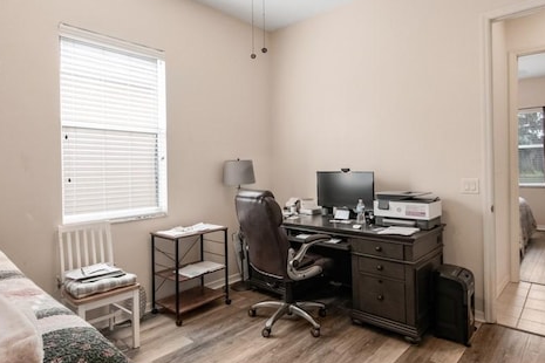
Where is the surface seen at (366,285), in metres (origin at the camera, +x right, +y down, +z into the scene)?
(0.71, 0.79, 2.65)

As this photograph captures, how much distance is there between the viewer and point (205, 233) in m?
3.12

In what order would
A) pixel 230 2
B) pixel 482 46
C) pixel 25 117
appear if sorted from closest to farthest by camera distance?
pixel 25 117 < pixel 482 46 < pixel 230 2

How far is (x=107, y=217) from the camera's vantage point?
2.72 m

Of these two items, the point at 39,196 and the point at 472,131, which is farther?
the point at 472,131

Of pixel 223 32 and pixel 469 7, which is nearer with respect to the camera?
pixel 469 7

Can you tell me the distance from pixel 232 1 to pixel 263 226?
2267 mm

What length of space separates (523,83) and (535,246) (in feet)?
10.5

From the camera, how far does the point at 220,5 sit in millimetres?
3365

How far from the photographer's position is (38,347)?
74cm

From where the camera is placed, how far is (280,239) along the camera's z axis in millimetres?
2474

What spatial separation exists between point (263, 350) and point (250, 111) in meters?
2.46

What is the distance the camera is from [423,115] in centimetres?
300

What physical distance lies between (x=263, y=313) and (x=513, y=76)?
3.36 metres

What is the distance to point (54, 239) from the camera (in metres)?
2.39

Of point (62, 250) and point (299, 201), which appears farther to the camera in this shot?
point (299, 201)

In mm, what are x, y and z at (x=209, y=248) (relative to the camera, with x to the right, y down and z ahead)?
(-644, 676, 3432)

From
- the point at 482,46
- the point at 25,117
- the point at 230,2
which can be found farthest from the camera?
the point at 230,2

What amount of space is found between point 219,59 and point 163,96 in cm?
81

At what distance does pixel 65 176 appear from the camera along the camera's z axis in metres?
2.47

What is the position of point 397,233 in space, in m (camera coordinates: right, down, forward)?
(0.89, 0.37, 2.50)

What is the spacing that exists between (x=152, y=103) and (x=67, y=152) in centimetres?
86

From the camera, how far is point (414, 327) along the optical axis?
7.94 ft
